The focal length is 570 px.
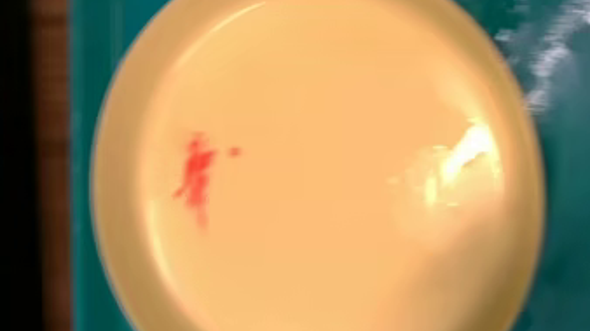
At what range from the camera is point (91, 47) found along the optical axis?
0.899 ft

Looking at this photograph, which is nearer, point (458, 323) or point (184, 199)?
point (458, 323)

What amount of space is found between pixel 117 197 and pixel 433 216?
0.459 feet

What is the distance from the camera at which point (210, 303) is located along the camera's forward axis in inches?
10.07

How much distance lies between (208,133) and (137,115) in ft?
0.106

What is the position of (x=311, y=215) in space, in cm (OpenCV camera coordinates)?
(0.8, 2.1, 23.5)

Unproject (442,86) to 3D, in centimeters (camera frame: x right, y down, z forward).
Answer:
(5.6, -3.0, 20.9)

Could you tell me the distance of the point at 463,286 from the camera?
209 mm

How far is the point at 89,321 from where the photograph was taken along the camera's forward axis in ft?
0.906

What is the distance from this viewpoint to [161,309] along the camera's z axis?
0.259 meters

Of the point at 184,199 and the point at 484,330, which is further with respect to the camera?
the point at 184,199

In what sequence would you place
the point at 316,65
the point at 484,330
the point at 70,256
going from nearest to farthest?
1. the point at 484,330
2. the point at 316,65
3. the point at 70,256

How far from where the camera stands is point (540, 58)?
0.198m

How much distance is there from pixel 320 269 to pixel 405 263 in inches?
1.44

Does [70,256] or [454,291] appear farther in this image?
[70,256]

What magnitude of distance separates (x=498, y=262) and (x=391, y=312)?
0.157ft

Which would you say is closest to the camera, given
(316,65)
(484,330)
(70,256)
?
(484,330)

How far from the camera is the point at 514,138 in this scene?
7.71 inches

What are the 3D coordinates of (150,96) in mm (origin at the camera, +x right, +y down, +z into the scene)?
(-61, -30, 257)

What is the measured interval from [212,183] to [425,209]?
0.094 m

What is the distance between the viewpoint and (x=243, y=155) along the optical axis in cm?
24.7

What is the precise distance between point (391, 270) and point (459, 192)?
0.042m

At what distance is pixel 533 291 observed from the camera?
0.201 meters
